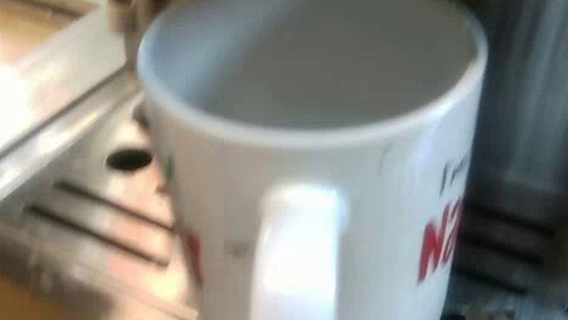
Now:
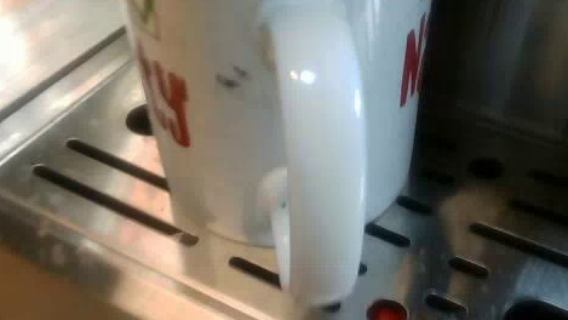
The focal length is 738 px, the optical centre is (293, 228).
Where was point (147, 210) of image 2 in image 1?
[131, 242]
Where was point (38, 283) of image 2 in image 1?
[30, 305]
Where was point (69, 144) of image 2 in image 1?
[58, 182]
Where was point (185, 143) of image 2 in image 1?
moved
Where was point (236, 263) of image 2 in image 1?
hidden
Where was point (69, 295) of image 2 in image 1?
[58, 315]
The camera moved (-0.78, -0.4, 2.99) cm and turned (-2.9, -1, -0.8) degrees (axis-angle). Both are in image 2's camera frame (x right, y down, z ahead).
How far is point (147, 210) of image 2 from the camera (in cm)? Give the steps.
Same point in image 1: (131, 242)
Lens distortion: small
Corrected for the turn = (131, 242) rotated by (2.9, 1, 0.8) degrees = (144, 202)
Shift in y = 202 - 210 = -8 px, too small to triangulate
Estimated depth: about 22.5 cm
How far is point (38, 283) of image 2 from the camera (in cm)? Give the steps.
Same point in image 1: (30, 305)
Lens distortion: small
Corrected for the turn = (30, 305) rotated by (2.9, 1, 0.8) degrees = (45, 264)
Shift in y = 264 - 283 = -19 px
Pixels from centre = 264 - 228 = 36 px
Depth = (focal length * move down - pixels from centre * move ahead) / shift = (738 * (-0.4) - 36 * 2.99) / (-19) = (-295.2 - 107.64) / (-19) = -402.84 / (-19) = 21.2 cm
